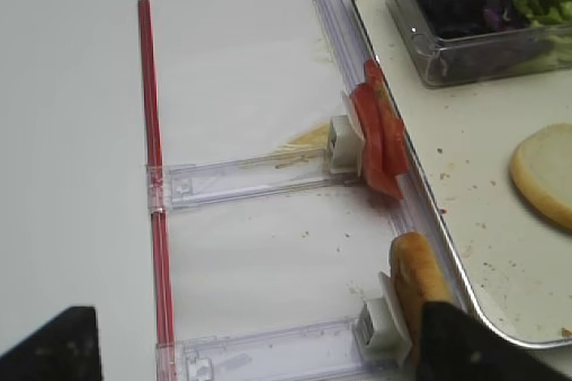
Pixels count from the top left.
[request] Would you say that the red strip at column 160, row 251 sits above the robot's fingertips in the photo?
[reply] yes
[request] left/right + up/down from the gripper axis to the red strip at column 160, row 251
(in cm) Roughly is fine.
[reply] left: 6 cm, then down: 9 cm
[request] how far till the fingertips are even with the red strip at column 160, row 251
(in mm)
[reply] about 232 mm
